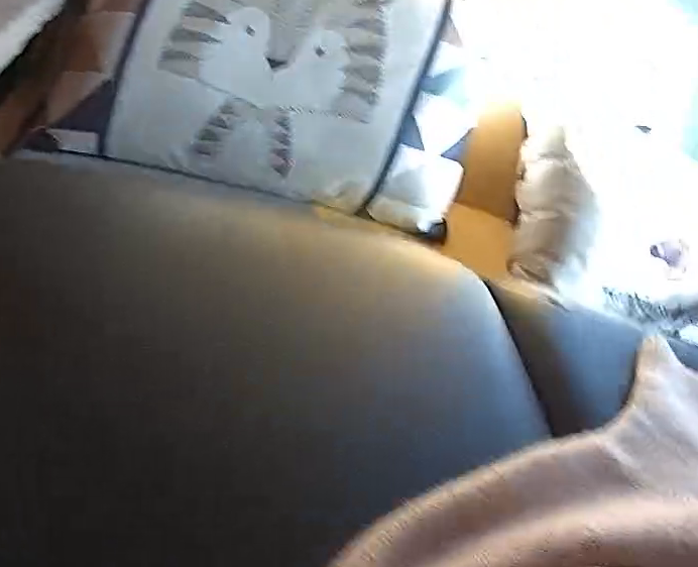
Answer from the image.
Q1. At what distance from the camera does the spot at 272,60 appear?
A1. About 653 mm.

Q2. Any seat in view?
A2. Yes.

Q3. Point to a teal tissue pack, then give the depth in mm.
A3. No teal tissue pack visible.

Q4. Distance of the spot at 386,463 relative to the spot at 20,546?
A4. About 149 mm.

